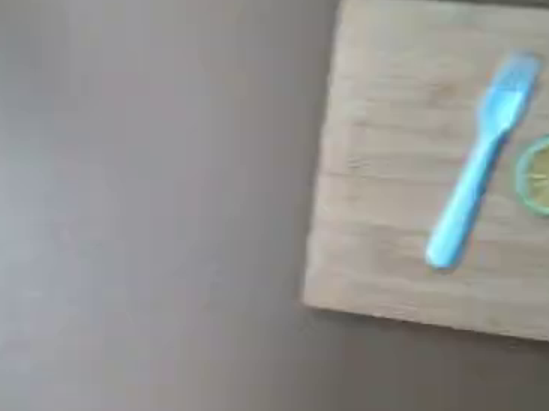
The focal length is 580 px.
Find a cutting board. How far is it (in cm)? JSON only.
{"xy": [396, 144], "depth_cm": 44.6}
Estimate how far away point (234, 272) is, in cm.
49.7
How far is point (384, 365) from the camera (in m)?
0.494
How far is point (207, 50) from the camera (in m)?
0.462
